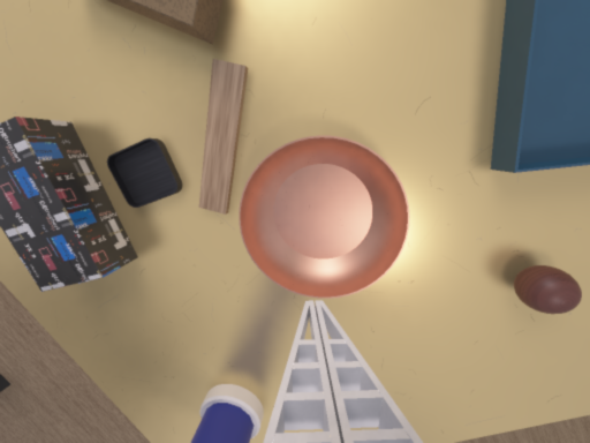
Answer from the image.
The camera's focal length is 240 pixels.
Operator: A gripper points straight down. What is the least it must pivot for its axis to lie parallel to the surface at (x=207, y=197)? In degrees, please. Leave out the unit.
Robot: 90
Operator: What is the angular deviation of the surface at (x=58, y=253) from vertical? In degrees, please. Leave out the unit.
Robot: 90
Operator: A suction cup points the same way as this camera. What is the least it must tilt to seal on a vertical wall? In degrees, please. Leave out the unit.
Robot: 71
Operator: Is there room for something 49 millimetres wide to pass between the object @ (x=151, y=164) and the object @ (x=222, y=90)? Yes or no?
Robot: No
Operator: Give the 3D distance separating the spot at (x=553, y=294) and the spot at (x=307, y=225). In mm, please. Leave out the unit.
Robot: 218
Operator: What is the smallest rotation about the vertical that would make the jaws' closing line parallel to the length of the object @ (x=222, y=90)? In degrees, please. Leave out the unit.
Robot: 77
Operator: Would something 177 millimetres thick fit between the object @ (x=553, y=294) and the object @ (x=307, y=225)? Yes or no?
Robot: No
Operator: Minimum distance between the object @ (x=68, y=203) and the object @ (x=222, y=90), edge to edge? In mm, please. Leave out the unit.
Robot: 109
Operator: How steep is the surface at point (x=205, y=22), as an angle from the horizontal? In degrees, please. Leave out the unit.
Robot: 90
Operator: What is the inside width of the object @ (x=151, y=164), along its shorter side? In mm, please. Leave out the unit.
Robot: 57
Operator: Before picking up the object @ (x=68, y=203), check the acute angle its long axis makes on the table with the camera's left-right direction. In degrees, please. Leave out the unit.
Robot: 74
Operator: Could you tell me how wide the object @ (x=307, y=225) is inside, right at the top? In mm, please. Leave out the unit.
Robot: 146
